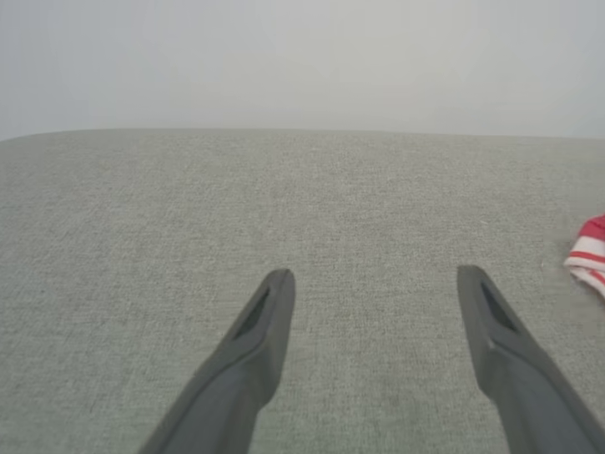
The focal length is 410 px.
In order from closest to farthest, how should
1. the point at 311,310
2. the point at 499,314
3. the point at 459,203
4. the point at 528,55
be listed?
1. the point at 499,314
2. the point at 311,310
3. the point at 459,203
4. the point at 528,55

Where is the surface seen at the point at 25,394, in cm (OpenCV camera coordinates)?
(-11.3, 7.0, 18.6)

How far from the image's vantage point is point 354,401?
0.164 metres

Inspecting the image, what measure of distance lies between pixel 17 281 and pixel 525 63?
602mm

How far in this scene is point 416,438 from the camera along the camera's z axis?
149 millimetres

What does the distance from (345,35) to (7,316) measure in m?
0.476

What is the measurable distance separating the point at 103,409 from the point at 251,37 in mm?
494

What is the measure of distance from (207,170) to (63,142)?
6.86 inches

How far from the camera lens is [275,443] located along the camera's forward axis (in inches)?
6.12

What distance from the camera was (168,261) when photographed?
0.242 m

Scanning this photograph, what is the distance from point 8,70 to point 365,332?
2.097 ft

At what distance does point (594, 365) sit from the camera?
16.1 centimetres

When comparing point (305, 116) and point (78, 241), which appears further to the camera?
point (305, 116)

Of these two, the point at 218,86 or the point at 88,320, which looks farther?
the point at 218,86

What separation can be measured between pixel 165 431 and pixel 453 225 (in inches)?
8.49

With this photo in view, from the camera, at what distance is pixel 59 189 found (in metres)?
0.326

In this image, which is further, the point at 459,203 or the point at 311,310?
the point at 459,203

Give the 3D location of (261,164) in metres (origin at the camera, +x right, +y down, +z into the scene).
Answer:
(-0.030, -0.048, 0.332)

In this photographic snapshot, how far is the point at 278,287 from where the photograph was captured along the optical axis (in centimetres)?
9.7

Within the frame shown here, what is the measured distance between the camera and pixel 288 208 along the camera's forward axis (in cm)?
27.4

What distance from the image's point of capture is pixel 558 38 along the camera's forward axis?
1.660ft

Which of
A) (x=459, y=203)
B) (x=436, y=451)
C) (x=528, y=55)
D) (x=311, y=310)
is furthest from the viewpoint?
(x=528, y=55)

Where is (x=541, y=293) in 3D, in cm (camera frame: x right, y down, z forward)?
(12.6, 3.5, 19.5)
